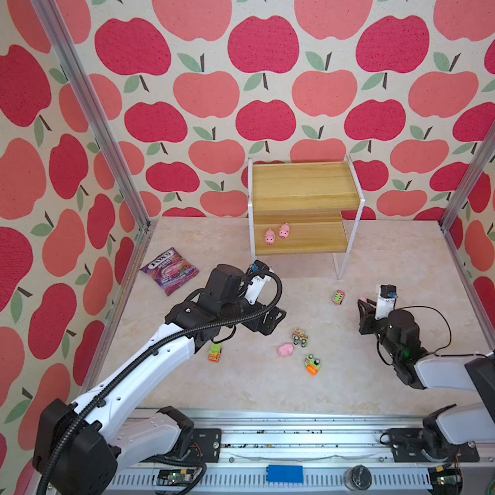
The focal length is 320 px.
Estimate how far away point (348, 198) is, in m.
0.83
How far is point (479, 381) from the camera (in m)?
0.48
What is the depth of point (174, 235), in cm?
120.3
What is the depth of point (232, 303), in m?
0.66
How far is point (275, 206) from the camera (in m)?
0.80
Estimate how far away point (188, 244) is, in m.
1.18
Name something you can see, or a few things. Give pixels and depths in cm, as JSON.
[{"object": "yellow green toy car", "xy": [299, 337], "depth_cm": 90.3}, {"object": "wooden two-tier shelf", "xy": [295, 207], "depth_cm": 80.7}, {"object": "blue block on rail", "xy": [274, 473], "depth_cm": 70.3}, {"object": "purple candy bag", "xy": [171, 270], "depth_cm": 104.7}, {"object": "round black knob", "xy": [358, 477], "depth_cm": 62.8}, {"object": "orange toy car with eyes", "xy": [312, 364], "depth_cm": 85.9}]
